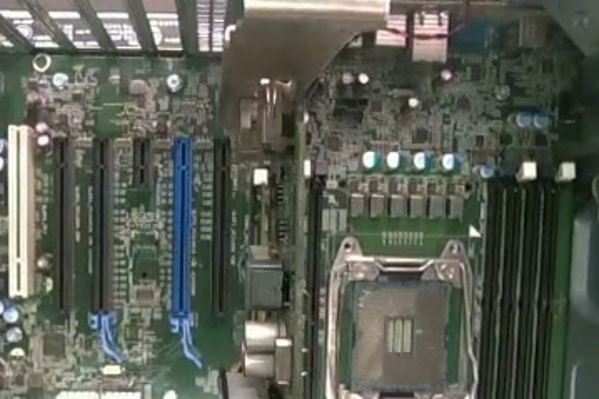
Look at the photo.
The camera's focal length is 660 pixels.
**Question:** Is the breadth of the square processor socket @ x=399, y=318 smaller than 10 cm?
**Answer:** Yes.

